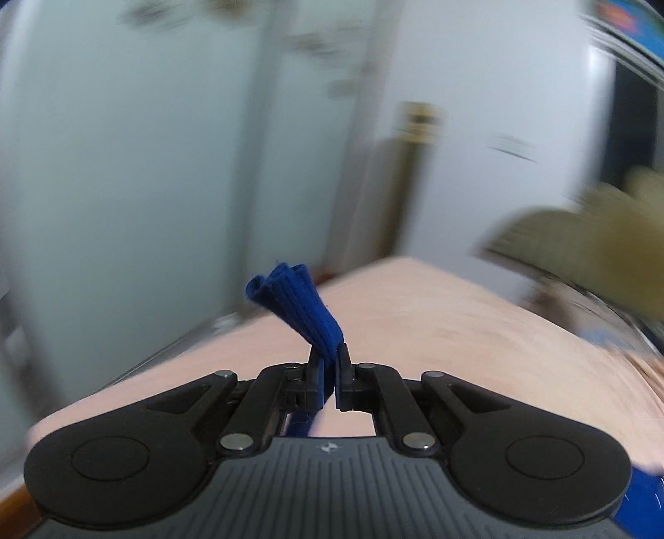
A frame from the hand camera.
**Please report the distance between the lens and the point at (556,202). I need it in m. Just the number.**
1.148

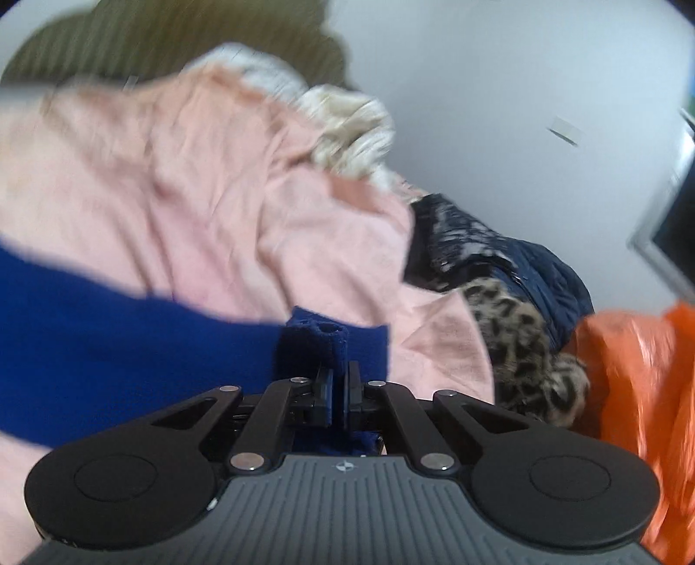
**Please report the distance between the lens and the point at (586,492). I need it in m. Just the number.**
0.038

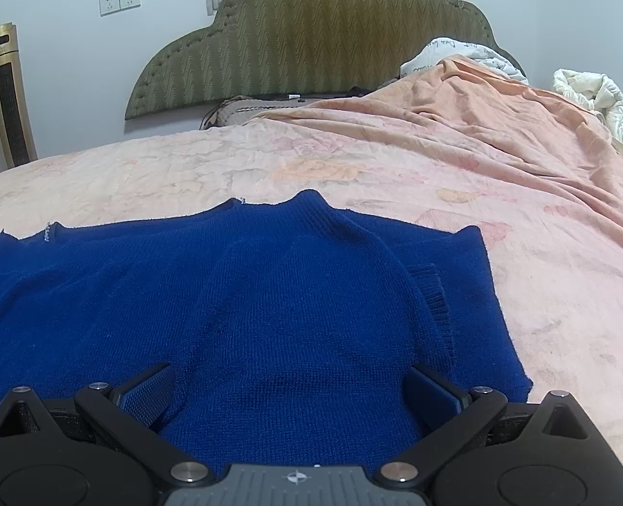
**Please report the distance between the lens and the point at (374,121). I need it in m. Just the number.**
0.506

